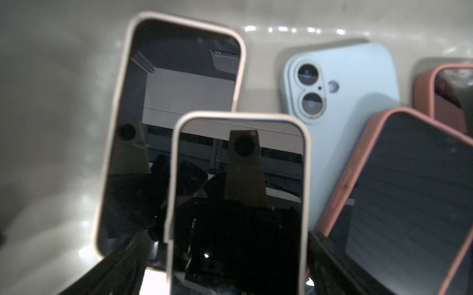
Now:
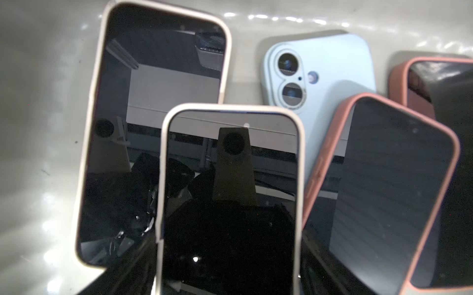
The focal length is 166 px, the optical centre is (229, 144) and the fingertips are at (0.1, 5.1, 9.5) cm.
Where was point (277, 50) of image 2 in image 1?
[297, 61]
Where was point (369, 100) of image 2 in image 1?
[402, 114]
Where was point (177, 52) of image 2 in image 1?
[192, 57]
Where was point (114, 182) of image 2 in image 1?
[135, 182]
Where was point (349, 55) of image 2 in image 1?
[372, 64]
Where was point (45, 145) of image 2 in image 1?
[82, 151]
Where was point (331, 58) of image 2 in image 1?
[352, 68]
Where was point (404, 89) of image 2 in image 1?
[431, 97]
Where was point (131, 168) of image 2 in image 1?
[150, 170]
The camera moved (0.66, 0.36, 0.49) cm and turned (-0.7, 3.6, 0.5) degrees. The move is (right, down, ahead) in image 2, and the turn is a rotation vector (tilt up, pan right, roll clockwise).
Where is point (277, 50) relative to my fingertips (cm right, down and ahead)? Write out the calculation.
In image 1: (297, 61)
Lens distortion: small
Corrected for the turn = (297, 61) rotated by (0.7, -3.6, -0.5) degrees = (285, 60)
Shift in y = 60 - 50 = 10 px
Pixels from centre = 60 - 144 = -84 px
Depth = (focal length * move down - pixels from centre * move ahead) / shift = (166 * 0.36 - (-84) * 0.49) / 10 = (59.76 - (-41.16)) / 10 = 100.92 / 10 = 10.1 cm
Right of the camera ≈ 2.9 cm
Down from the camera ≈ -5.4 cm
From the fingertips = (right, down, depth) - fingertips = (2.9, -5.4, 10.1) - (0.1, 5.1, 9.5) = (2.8, -10.5, 0.6) cm
Between the fingers? no
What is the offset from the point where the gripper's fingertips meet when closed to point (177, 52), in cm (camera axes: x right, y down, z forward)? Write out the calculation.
In image 1: (192, 57)
Lens distortion: small
Corrected for the turn = (192, 57) rotated by (0.7, -3.6, -0.5) degrees = (180, 53)
Shift in x = 180 - 177 = 3 px, too small to triangulate
Depth ≈ 10.9 cm
Right of the camera ≈ -3.4 cm
Down from the camera ≈ -5.6 cm
From the fingertips = (right, down, depth) - fingertips = (-3.4, -5.6, 10.9) - (0.1, 5.1, 9.5) = (-3.5, -10.7, 1.4) cm
Between the fingers? no
